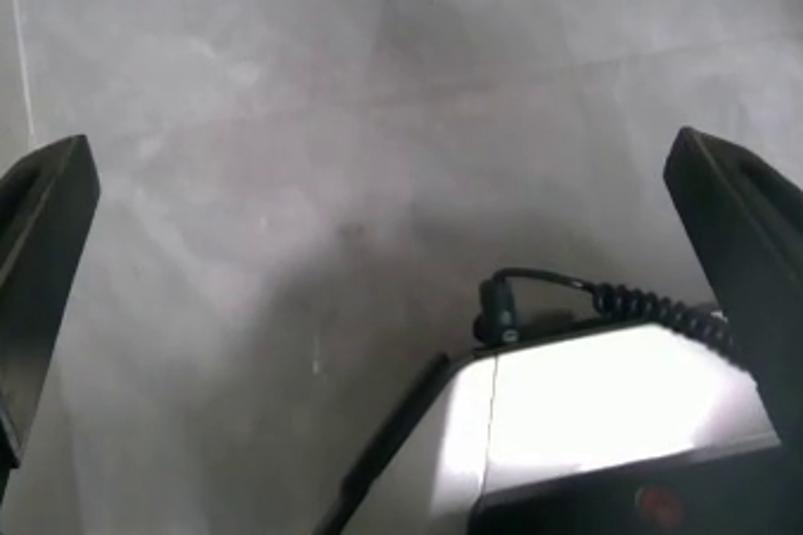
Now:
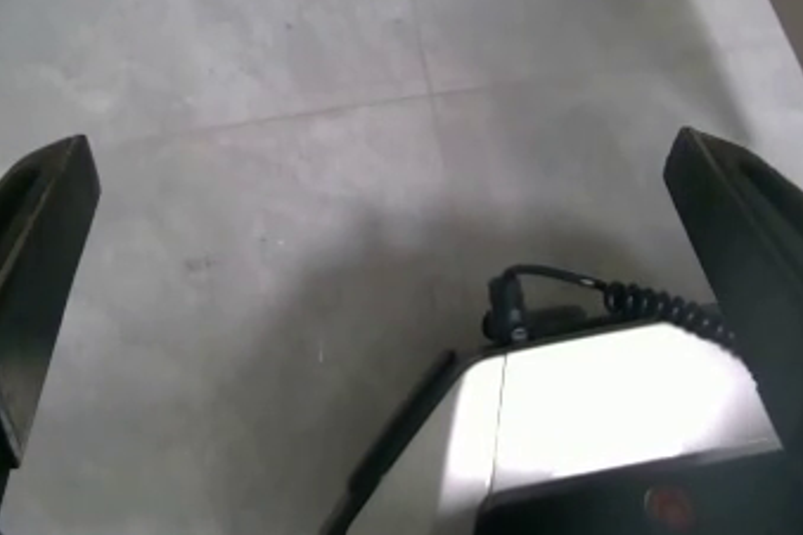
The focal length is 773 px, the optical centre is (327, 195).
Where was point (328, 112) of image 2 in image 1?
[472, 85]
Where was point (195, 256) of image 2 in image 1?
[348, 226]
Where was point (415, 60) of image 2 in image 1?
[555, 34]
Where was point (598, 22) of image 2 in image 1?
out of view
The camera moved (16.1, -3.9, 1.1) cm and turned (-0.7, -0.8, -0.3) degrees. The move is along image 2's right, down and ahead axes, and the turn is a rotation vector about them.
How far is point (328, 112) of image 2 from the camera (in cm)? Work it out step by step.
In image 1: (472, 85)
Lens distortion: small
With the camera's turn undone = (472, 85) rotated by (0.7, 0.8, 0.3) degrees = (484, 76)
Disparity in x = 484 − 328 = 156 px
Pixels from centre = 484 − 327 = 157 px
Depth = (focal length × move right − pixels from centre × move ahead) / disparity = (773 × 16.1 − 157 × 1.1) / 156 = (12445.3 − 172.7) / 156 = 12272.6 / 156 = 78.7 cm
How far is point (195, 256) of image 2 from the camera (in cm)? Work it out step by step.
In image 1: (348, 226)
Lens distortion: small
With the camera's turn undone = (348, 226) rotated by (0.7, 0.8, 0.3) degrees = (359, 217)
Disparity in x = 359 − 195 = 164 px
Pixels from centre = 359 − 327 = 32 px
Depth = (focal length × move right − pixels from centre × move ahead) / disparity = (773 × 16.1 − 32 × 1.1) / 164 = (12445.3 − 35.2) / 164 = 12410.1 / 164 = 75.7 cm
